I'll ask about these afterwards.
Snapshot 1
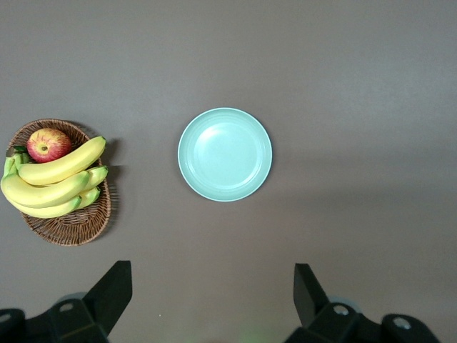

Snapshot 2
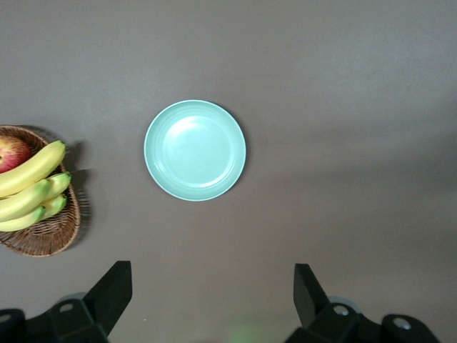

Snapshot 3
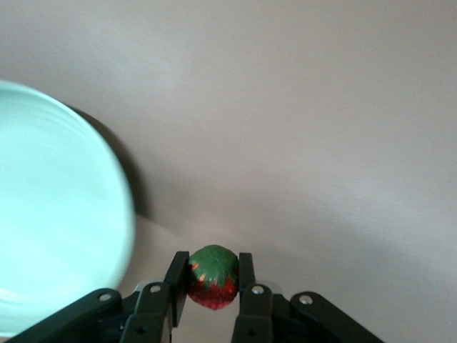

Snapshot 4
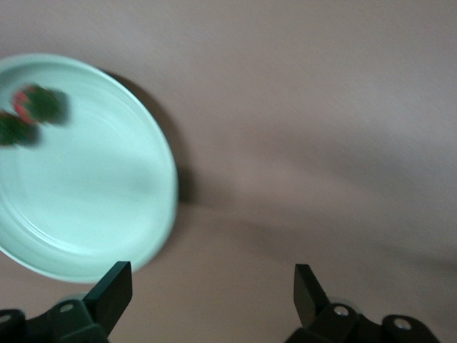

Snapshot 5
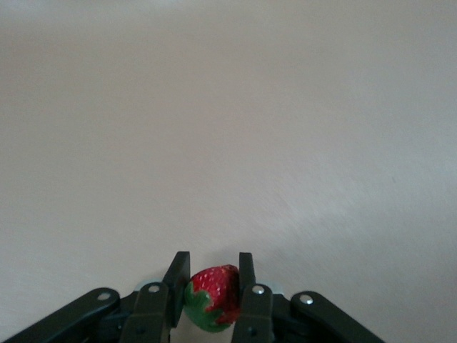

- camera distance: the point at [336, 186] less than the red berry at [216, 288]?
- No
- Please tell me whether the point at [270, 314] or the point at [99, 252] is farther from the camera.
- The point at [99, 252]
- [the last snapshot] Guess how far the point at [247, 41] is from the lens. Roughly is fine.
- 26 cm
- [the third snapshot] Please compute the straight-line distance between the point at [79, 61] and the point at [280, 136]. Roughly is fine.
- 17 cm
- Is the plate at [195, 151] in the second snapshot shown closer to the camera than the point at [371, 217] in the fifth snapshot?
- No
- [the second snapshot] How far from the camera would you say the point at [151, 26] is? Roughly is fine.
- 51 cm
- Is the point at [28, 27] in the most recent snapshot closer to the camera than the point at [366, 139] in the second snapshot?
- Yes
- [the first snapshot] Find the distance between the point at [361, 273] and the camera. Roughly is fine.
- 65 cm
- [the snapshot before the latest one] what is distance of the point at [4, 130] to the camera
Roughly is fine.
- 22 cm
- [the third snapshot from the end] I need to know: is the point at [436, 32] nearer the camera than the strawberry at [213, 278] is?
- No
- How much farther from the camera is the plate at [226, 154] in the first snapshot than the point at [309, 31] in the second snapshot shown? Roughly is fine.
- 9 cm
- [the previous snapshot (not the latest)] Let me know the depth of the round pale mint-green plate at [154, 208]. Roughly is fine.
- 25 cm
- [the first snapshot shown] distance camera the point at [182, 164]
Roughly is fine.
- 59 cm
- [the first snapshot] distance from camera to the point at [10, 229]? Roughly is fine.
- 64 cm
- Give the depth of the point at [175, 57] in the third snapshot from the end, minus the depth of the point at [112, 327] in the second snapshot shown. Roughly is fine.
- 10 cm
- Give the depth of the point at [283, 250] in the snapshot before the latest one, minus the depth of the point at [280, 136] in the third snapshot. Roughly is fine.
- 4 cm
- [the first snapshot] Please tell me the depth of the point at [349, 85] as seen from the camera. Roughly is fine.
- 58 cm
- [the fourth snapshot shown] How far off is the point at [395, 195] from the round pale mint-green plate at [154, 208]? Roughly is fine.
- 22 cm
